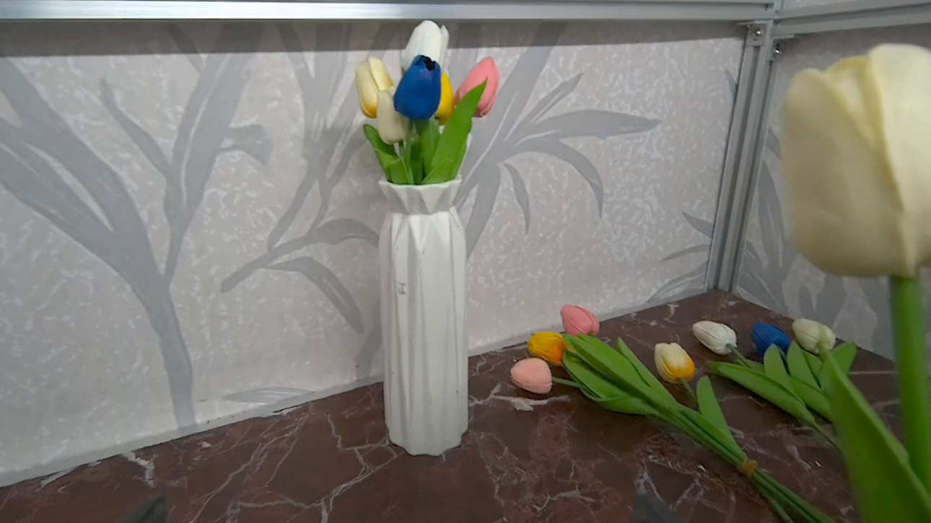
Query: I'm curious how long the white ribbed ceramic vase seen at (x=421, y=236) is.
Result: 23.8 centimetres
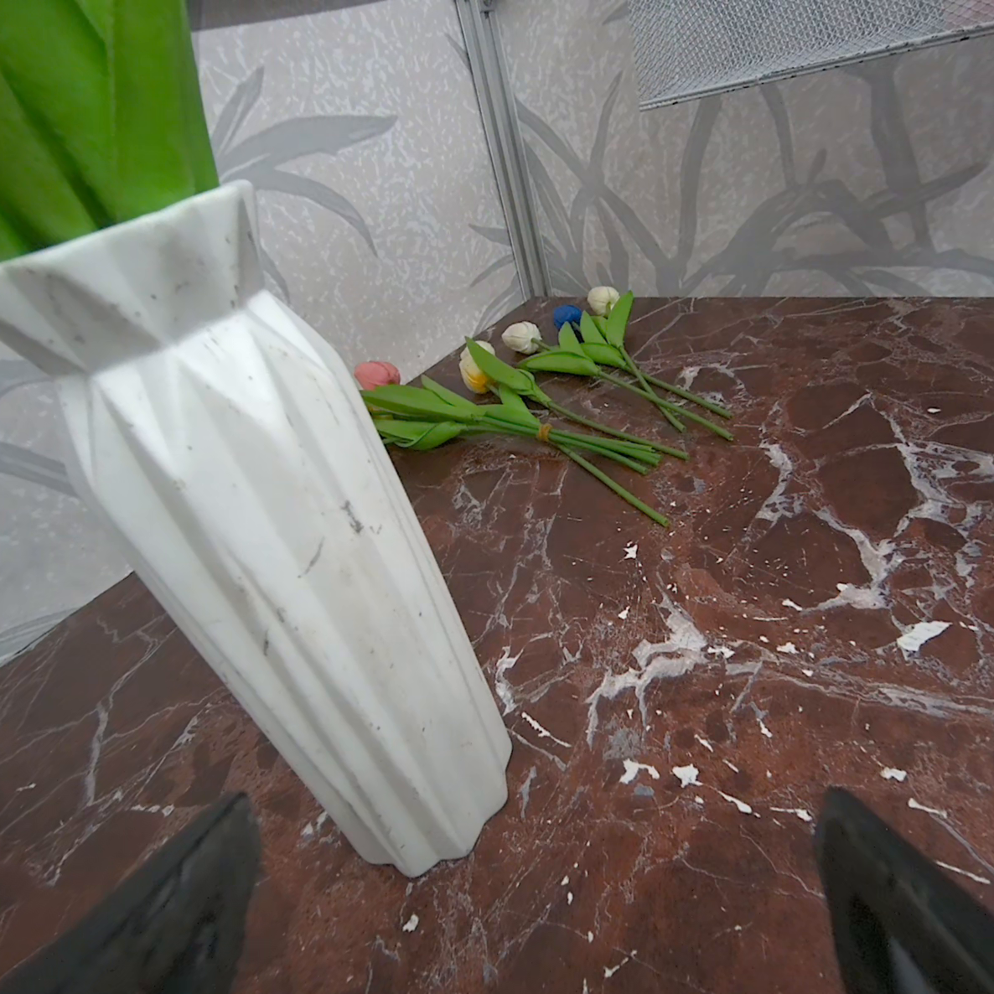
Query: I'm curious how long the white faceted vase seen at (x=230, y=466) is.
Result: 23.6 centimetres
